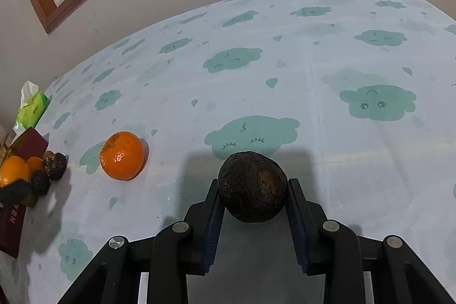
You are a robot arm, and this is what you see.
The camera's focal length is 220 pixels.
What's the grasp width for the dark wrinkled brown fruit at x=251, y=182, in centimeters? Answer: 3.5
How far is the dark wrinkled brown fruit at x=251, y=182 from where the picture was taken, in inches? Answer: 4.0
